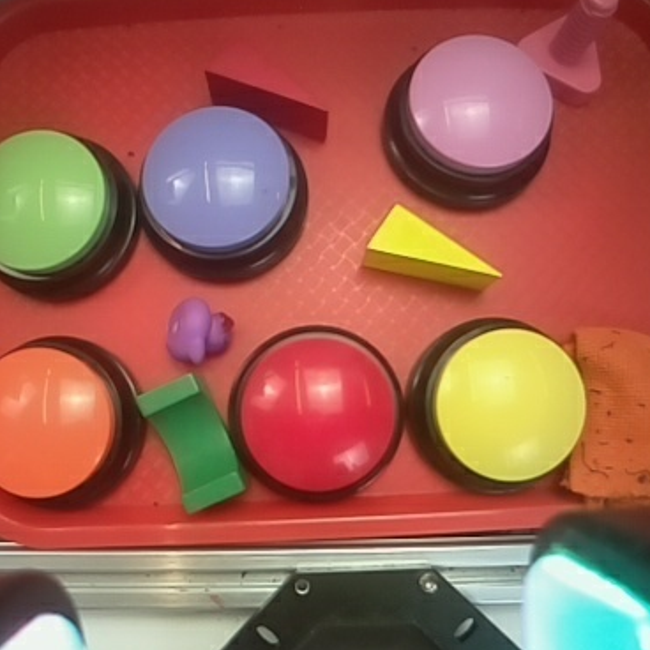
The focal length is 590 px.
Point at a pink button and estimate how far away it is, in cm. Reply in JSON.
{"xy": [481, 99], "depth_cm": 27.1}
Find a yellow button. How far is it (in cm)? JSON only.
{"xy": [507, 398], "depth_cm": 26.0}
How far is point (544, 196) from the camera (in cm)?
30.4
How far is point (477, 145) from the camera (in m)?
0.271
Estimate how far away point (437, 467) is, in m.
0.286
